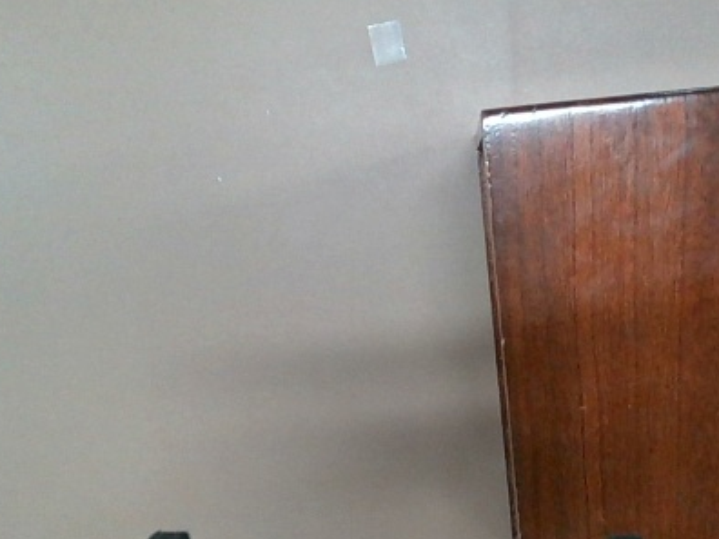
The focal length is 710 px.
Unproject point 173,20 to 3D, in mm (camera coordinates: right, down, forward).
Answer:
(-138, -187, 556)

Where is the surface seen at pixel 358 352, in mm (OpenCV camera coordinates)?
(0, 67, 568)

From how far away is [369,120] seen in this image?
0.544 meters

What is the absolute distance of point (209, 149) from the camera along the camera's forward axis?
564mm

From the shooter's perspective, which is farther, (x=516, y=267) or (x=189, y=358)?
(x=189, y=358)

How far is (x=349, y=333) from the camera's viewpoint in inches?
22.34

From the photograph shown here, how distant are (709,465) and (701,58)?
0.317 m

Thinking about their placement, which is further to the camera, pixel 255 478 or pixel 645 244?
pixel 255 478

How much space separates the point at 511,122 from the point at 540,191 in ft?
0.115

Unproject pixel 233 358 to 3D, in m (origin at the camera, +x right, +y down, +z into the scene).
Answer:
(-0.100, 0.073, 0.583)

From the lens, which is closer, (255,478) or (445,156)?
(445,156)

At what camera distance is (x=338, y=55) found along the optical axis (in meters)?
0.541

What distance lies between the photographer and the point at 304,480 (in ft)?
1.930

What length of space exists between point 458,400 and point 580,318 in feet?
0.800

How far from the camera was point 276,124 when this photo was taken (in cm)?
55.5

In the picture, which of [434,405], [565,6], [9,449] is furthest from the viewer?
[9,449]

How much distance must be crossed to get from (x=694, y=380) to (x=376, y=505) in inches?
12.85

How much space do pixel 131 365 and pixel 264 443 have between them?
12.5cm

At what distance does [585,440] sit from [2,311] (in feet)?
1.585

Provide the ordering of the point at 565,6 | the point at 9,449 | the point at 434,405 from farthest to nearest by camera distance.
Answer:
the point at 9,449 > the point at 434,405 > the point at 565,6

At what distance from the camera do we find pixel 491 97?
52.9 centimetres

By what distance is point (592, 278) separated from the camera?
1.085 feet

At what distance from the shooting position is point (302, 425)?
58.3 cm
